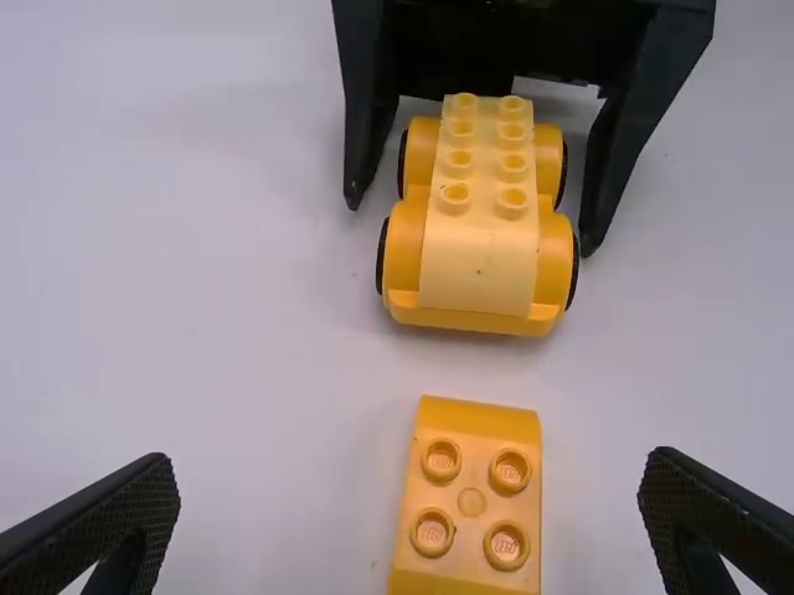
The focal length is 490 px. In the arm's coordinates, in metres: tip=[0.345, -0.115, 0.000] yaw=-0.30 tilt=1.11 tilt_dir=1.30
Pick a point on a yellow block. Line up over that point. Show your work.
Yellow block: at (469, 521)
Going straight down, the gripper lands at: (416, 504)
Error right in the image ≈ 0.013 m
Error up in the image ≈ -0.003 m
Image right, in the arm's axes = (cos(yaw), sin(yaw)) = (cos(-0.30), sin(-0.30)) = (0.955, -0.296)
Image up, in the arm's axes = (-sin(yaw), cos(yaw)) = (0.296, 0.955)
Move = error right × image right + error up × image up = 0.013 × (0.955, -0.296) + (-0.003) × (0.296, 0.955) = (0.012, -0.007) m
New position = tip + move = (0.345, -0.115) + (0.012, -0.007) = (0.357, -0.122) m
Length of the move = √(0.012² + (-0.007)²) = 0.014 m
Lined up before moving (within 0.02 m)? 0.014 < 0.02, so yes
